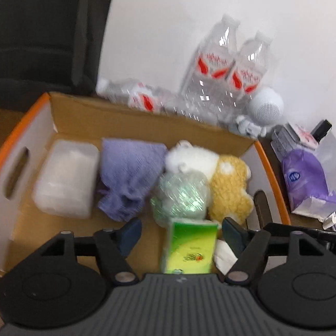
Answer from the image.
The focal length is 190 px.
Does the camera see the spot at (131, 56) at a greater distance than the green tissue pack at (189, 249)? yep
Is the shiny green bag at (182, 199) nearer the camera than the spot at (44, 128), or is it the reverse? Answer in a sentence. Of the spot at (44, 128) and the shiny green bag at (182, 199), the one nearer the lens is the shiny green bag at (182, 199).
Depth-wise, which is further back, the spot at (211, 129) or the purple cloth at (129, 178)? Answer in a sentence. Of the spot at (211, 129) and the purple cloth at (129, 178), the one with the larger depth is the spot at (211, 129).
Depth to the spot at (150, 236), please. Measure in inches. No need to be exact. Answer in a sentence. The camera is separated from the spot at (150, 236) by 8 in.
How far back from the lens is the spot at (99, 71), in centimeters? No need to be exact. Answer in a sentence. The distance between the lens and the spot at (99, 71) is 35 cm.
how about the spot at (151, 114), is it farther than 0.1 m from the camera yep
